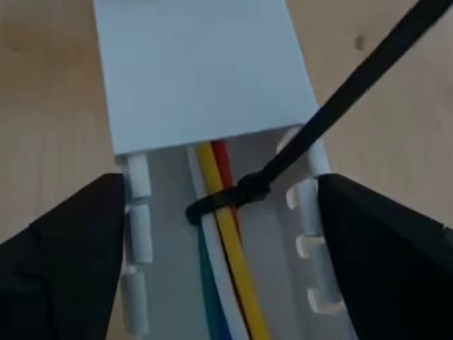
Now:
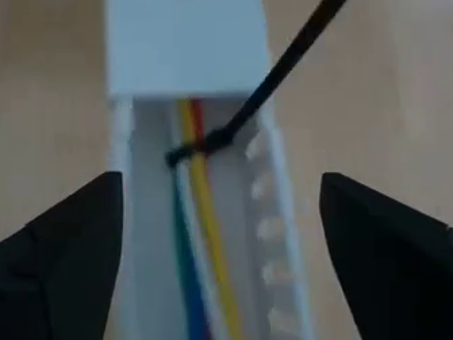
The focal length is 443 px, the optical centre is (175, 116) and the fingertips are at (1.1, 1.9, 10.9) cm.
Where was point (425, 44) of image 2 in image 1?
out of view
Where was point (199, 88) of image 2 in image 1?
[219, 136]
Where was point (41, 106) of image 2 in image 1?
[40, 159]
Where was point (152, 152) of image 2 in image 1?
[173, 205]
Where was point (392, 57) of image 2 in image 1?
out of view
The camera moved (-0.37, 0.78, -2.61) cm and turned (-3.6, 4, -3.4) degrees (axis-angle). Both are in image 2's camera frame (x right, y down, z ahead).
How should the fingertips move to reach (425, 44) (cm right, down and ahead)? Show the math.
Match in image 1: out of view, so can't triangulate
Depth by eye ≈ 20.1 cm
Right of the camera = (x − centre x) × depth ÷ focal length = (425 − 175) × 20.1 ÷ 443 = 11.3 cm
Down from the camera = (y − centre y) × depth ÷ focal length = (44 − 116) × 20.1 ÷ 443 = -3.3 cm
From the fingertips = (right, down, depth) − fingertips = (11.3, -3.3, 20.1) − (1.1, 1.9, 10.9) = (10.2, -5.2, 9.2) cm
Between the fingers? no
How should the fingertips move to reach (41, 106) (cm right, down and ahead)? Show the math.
Match in image 1: (40, 159)
Lens distortion: small
Without the rotation = (40, 159) rotated by (3.6, -4, 3.4) degrees = (4, 123)
Parallax in x = 4 − 41 = -37 px
Pixels from centre = 4 − 175 = -171 px
Depth = (focal length × move right − pixels from centre × move ahead) ÷ parallax = (443 × (-0.37) − (-171) × (-2.61)) ÷ (-37) = (-163.91 − 446.31) ÷ (-37) = -610.22 ÷ (-37) = 16.5 cm
Right of the camera = (x − centre x) × depth ÷ focal length = (41 − 175) × 16.5 ÷ 443 = -5.0 cm
Down from the camera = (y − centre y) × depth ÷ focal length = (106 − 116) × 16.5 ÷ 443 = -0.4 cm
From the fingertips = (right, down, depth) − fingertips = (-5.0, -0.4, 16.5) − (1.1, 1.9, 10.9) = (-6.1, -2.3, 5.6) cm
Between the fingers? no
